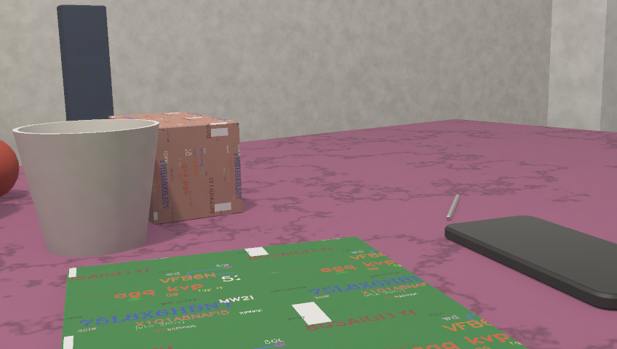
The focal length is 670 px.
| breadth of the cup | 3 inches |
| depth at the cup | 16 inches |
